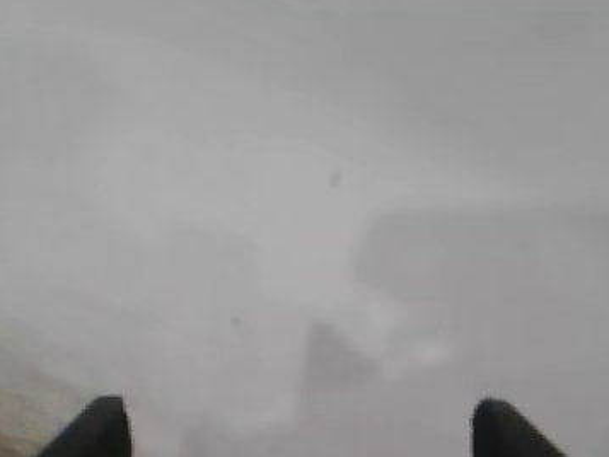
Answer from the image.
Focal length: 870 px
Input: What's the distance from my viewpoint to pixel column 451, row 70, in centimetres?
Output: 25.9
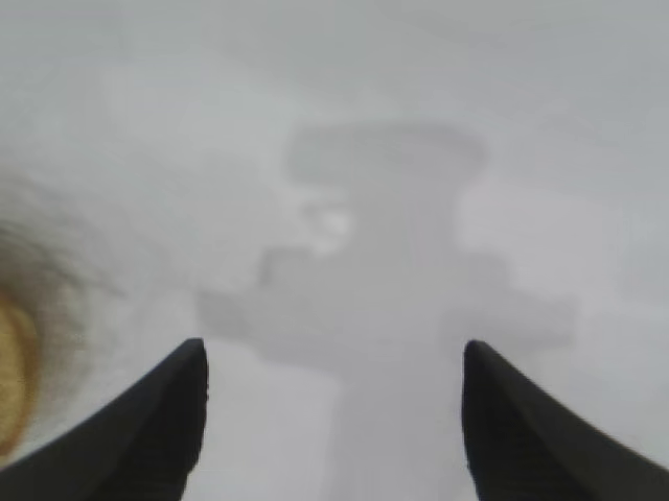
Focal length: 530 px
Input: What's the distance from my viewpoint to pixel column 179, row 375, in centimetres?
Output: 10.0
